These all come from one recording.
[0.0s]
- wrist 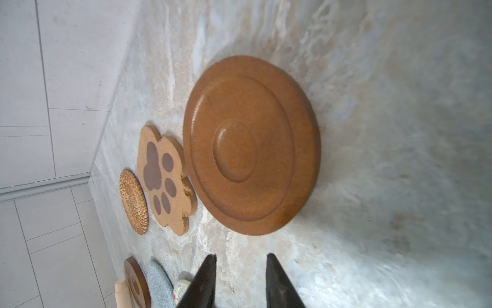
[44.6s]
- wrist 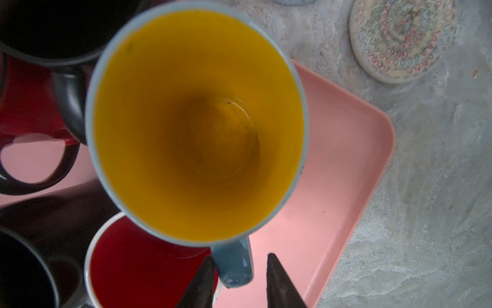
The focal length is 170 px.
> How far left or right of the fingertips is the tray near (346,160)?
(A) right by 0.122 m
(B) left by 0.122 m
(A) right by 0.122 m
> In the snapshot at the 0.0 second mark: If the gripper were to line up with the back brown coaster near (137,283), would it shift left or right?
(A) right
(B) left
(B) left
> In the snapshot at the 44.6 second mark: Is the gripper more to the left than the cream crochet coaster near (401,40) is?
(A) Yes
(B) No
(A) Yes
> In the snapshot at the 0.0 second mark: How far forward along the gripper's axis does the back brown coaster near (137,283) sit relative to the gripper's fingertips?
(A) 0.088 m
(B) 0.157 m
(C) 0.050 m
(B) 0.157 m
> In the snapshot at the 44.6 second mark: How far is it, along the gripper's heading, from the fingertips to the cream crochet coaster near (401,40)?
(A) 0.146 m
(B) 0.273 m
(A) 0.146 m
